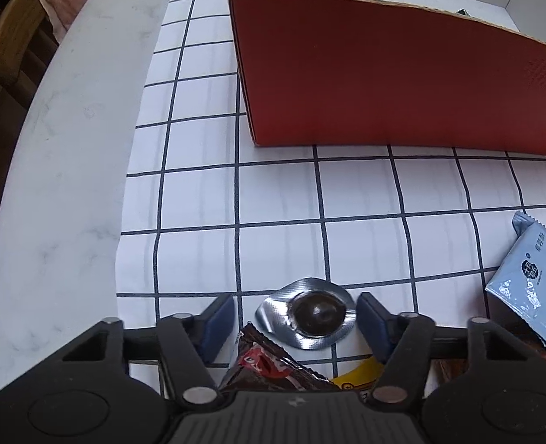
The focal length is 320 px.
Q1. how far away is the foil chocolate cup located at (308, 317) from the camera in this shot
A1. around 5.7 inches

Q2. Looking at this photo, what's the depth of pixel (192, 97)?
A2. around 8.2 inches

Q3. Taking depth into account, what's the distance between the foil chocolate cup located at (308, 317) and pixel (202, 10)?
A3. around 10.5 inches

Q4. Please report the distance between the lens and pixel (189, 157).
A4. around 7.7 inches

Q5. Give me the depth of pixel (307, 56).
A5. around 4.6 inches

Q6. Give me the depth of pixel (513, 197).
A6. around 6.8 inches

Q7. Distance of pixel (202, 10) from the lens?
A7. around 9.5 inches

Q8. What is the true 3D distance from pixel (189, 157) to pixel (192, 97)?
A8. around 1.9 inches

